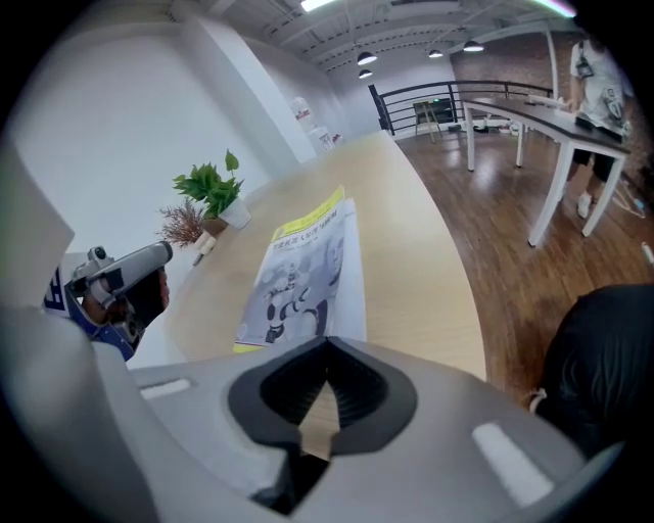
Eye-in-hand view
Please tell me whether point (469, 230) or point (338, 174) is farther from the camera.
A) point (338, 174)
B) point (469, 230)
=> B
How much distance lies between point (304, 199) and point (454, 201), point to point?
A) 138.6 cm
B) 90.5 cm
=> A
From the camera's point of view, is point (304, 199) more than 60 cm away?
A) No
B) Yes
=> A
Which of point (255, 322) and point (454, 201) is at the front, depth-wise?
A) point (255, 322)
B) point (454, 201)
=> A
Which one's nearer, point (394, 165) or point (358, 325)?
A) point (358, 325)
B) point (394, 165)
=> A
